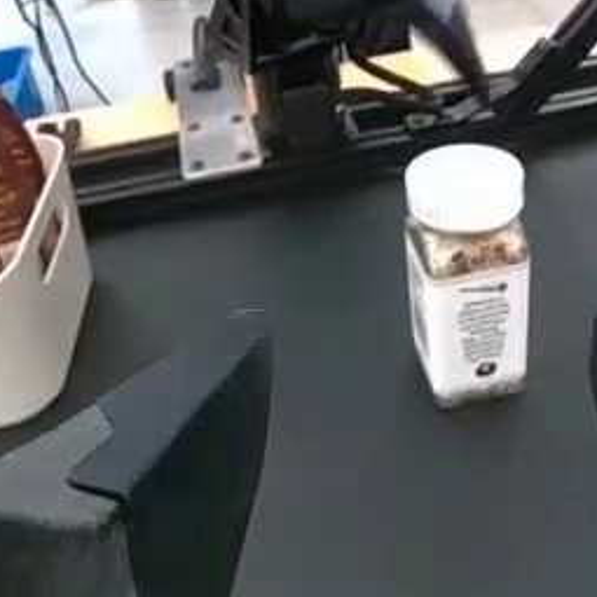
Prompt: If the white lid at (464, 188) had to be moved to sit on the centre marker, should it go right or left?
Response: left

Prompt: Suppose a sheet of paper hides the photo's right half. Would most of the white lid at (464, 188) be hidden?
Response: yes

